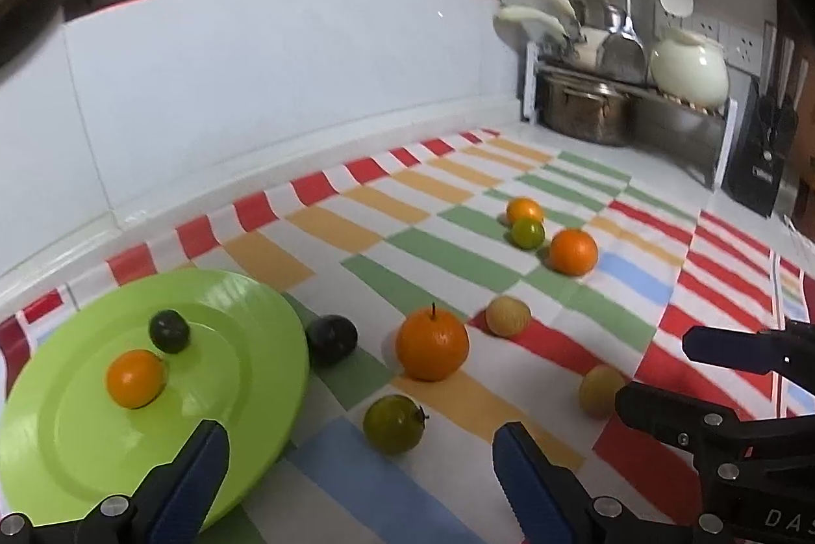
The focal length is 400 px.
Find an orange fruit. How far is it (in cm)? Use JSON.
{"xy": [136, 378], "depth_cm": 20.1}
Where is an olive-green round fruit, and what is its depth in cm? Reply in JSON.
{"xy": [395, 422], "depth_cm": 17.4}
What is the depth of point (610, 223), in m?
0.349
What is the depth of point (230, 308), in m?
0.259
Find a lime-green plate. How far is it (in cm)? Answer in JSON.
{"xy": [71, 448], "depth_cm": 18.3}
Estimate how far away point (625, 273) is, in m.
0.282
